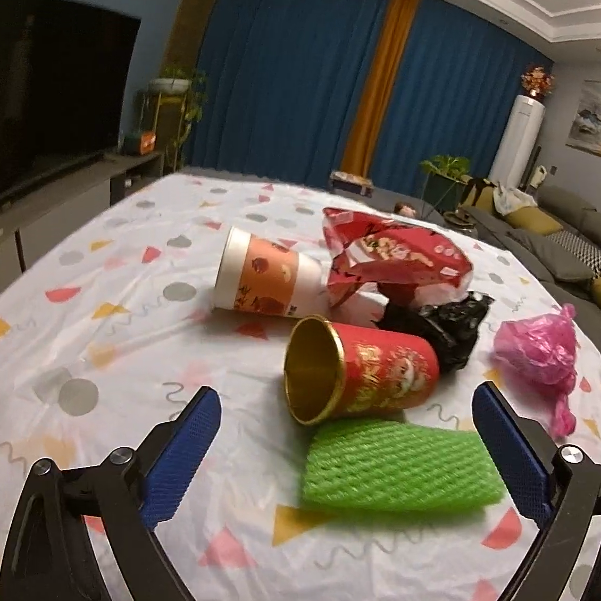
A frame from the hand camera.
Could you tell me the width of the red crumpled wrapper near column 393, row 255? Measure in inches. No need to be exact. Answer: 3 inches
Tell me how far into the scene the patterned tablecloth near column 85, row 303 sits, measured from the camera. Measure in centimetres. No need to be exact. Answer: Estimated at 21 centimetres.
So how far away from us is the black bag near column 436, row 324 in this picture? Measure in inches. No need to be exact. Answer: 9 inches.
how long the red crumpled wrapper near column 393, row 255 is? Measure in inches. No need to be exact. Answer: around 4 inches
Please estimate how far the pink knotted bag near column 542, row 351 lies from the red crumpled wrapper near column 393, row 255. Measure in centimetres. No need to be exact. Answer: My estimate is 17 centimetres.
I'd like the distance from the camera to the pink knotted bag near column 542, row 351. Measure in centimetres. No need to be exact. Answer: That's 26 centimetres.
